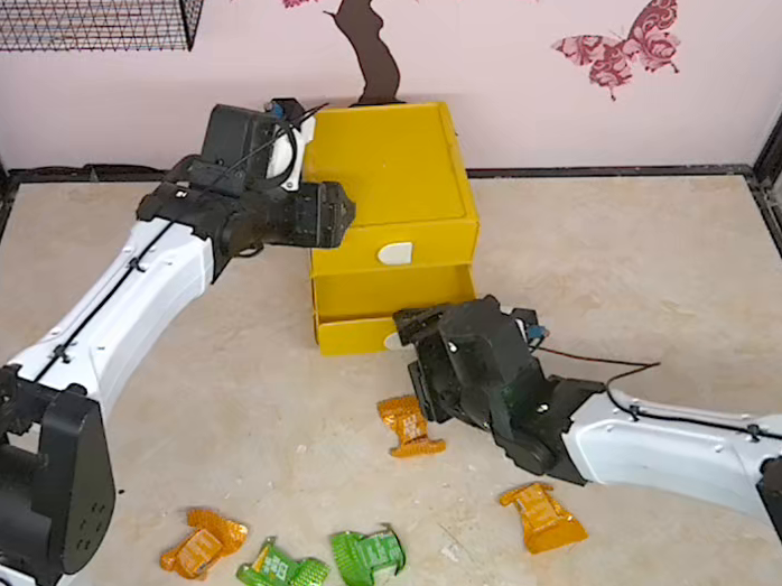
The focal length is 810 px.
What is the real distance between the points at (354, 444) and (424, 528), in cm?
12.6
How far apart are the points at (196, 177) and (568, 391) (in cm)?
36.8
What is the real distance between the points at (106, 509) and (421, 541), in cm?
44.5
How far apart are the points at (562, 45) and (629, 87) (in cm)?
12.1
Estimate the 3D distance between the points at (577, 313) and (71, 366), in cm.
73.5
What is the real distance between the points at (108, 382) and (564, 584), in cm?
56.6
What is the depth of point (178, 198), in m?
0.660
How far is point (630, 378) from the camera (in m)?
0.706
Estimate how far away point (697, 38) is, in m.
1.119
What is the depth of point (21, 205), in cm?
121.1
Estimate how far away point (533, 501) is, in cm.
89.2
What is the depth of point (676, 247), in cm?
115.2
